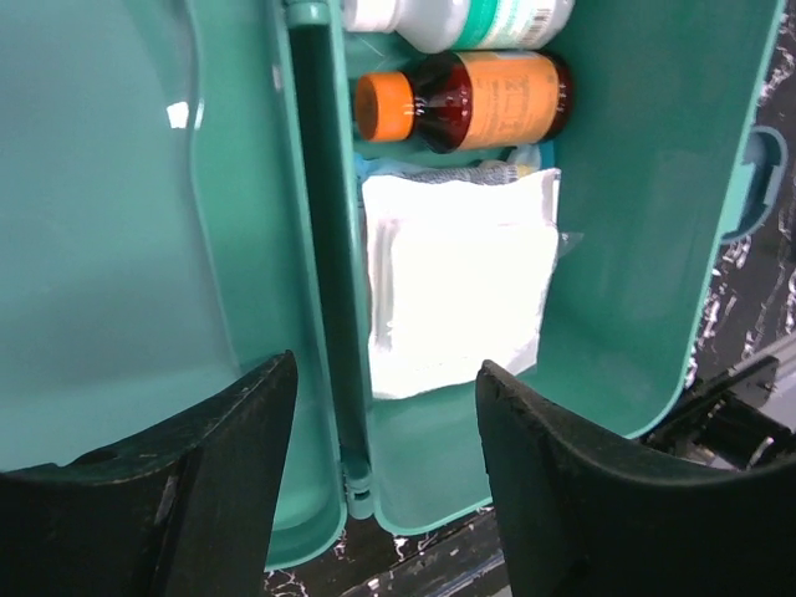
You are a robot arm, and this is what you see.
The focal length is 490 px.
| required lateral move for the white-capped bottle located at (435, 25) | right |
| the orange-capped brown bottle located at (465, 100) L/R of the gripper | right |
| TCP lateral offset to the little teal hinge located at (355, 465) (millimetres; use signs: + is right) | -9 |
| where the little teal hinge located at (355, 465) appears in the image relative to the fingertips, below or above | below |
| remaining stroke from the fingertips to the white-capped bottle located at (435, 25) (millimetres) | 131 |
